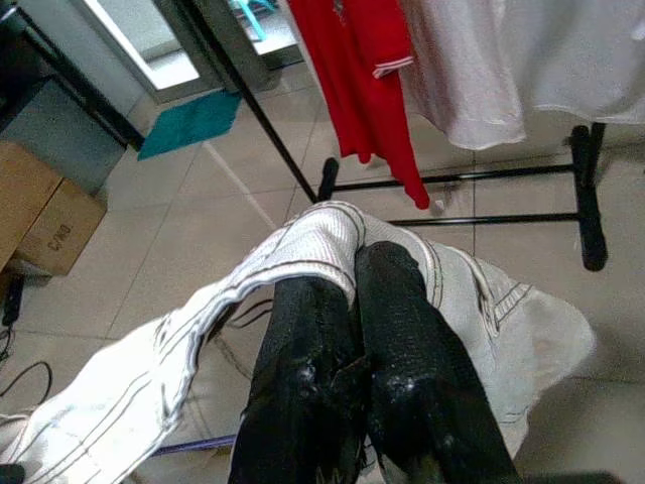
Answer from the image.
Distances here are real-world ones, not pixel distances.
| point 581,197–point 361,329 distance | 102.8 centimeters |
| point 361,329 range from camera | 7.0 centimeters |
| point 445,197 range from camera | 108.5 centimeters |
| point 327,288 observed depth | 7.2 centimeters |
